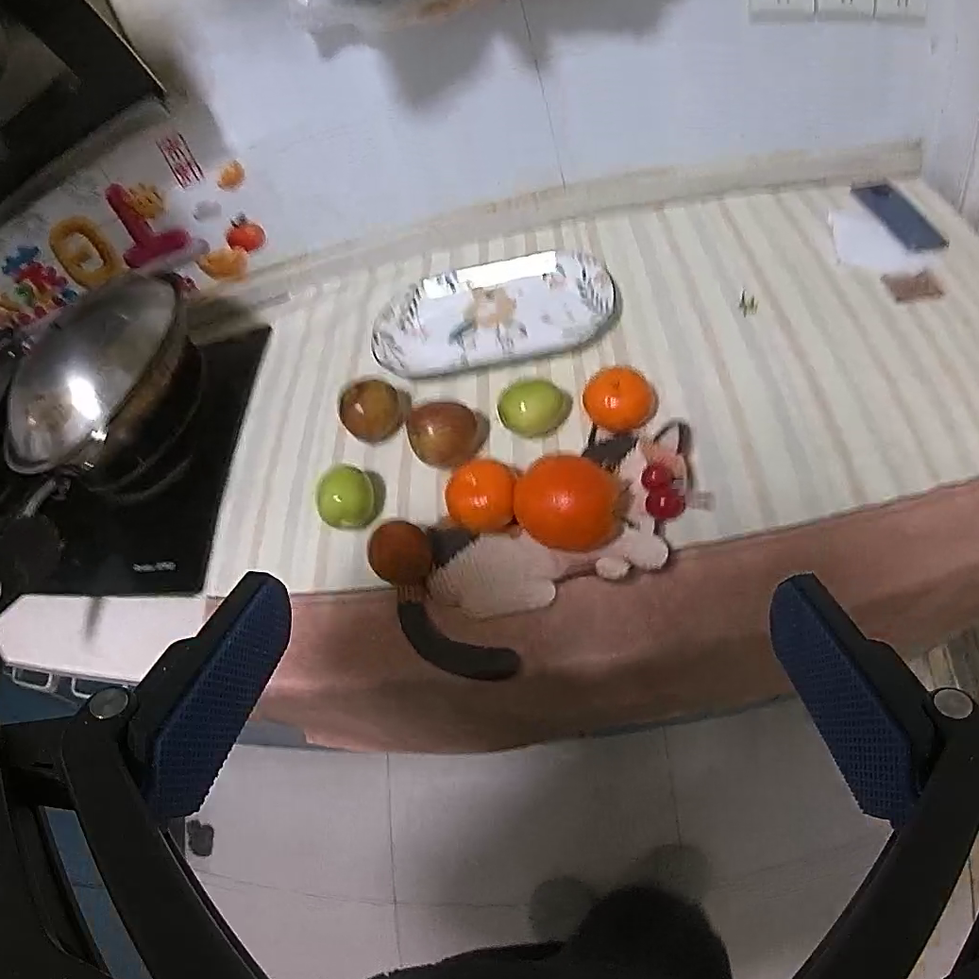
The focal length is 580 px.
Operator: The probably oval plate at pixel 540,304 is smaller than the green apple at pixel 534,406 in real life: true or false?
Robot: false
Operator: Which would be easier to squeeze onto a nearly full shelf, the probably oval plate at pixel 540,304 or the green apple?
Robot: the green apple
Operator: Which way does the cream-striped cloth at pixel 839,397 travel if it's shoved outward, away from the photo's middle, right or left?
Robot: right
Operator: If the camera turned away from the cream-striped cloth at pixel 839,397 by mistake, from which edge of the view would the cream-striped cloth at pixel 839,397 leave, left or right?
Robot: right
